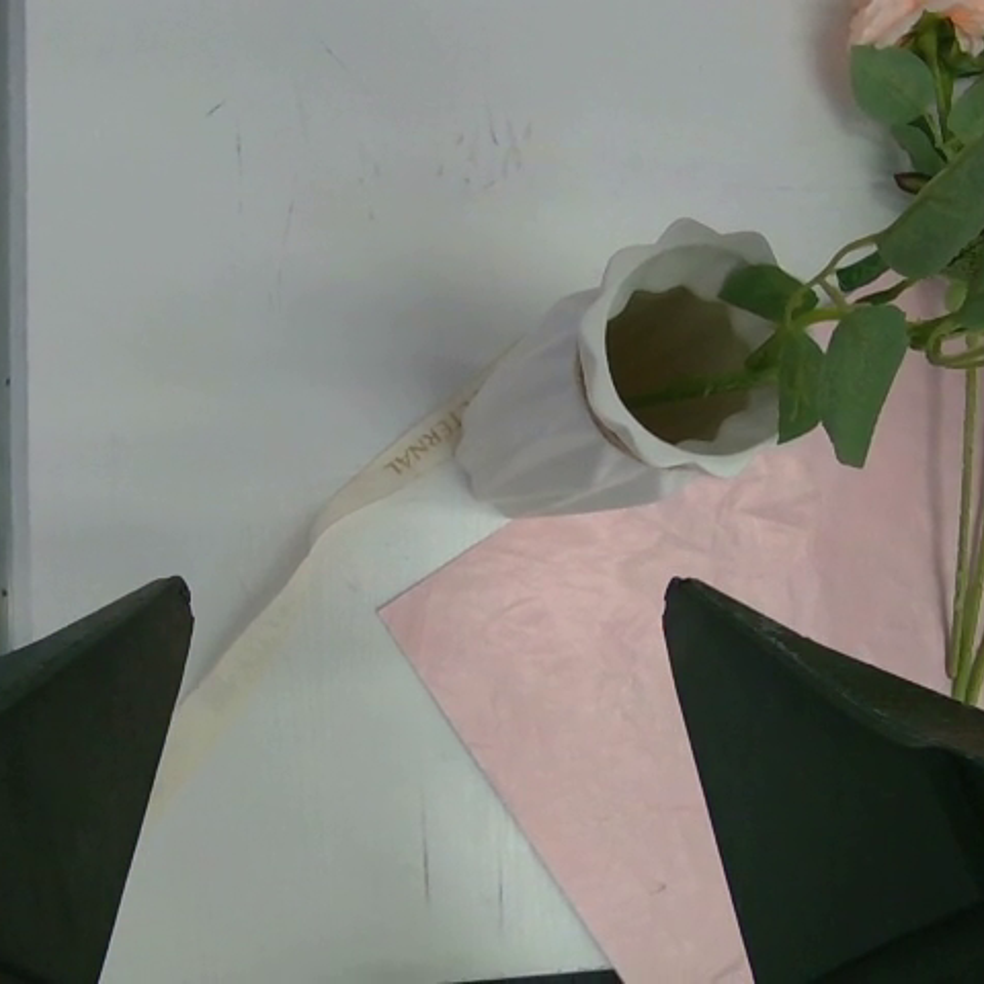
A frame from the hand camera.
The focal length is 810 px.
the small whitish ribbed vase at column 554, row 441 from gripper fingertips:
12.4 centimetres.
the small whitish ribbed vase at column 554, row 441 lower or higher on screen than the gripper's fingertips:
Higher.
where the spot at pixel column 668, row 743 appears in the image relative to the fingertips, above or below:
Below.
